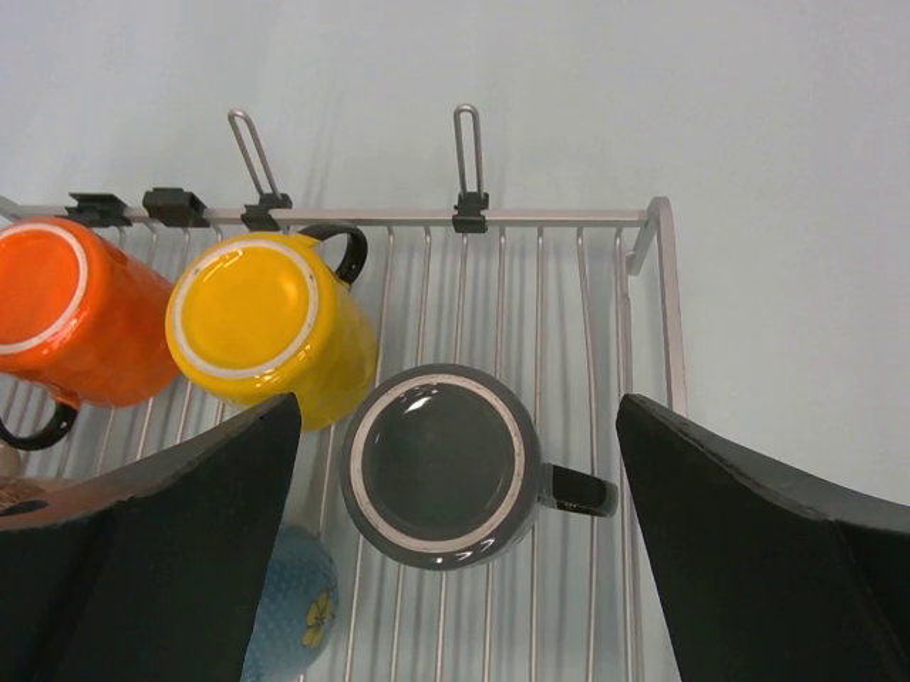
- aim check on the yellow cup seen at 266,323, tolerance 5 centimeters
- No
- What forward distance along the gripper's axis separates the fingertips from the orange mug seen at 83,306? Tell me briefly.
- It's 10.1 centimeters.
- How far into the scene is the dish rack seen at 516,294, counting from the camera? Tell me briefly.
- Depth: 37.7 centimeters.
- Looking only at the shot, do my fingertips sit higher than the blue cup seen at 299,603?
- Yes.
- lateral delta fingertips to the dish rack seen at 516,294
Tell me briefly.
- Should be 3.9 centimeters right.
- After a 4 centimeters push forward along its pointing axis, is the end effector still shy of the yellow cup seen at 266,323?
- Yes
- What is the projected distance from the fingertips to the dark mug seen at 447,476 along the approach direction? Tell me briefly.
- 1.8 centimeters or so.
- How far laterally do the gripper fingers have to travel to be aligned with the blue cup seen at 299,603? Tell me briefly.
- Best guess: 7.0 centimeters left.
